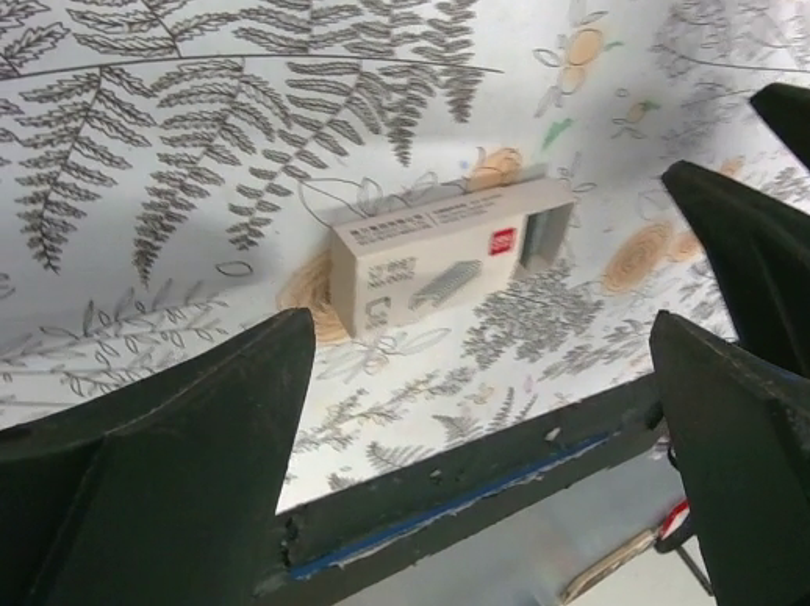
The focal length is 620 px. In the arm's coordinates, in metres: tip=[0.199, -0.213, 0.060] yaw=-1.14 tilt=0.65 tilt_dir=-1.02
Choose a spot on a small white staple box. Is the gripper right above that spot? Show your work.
Small white staple box: at (408, 263)
Where the gripper would land: (422, 260)
Offset right in the picture ≈ -0.004 m
Offset up in the picture ≈ 0.002 m
Picture right, in the arm's axes = (cos(yaw), sin(yaw)) = (cos(-1.14), sin(-1.14)) = (0.418, -0.909)
Picture up, in the arm's axes = (-sin(yaw), cos(yaw)) = (0.909, 0.418)
Move = offset right × picture right + offset up × picture up = -0.004 × (0.418, -0.909) + 0.002 × (0.909, 0.418) = (0.000, 0.004) m
New position = tip + move = (0.199, -0.213) + (0.000, 0.004) = (0.199, -0.209) m
Length of the move = √(0.000² + 0.004²) = 0.004 m
Lined up (within 0.02 m)? 0.004 < 0.02, so yes
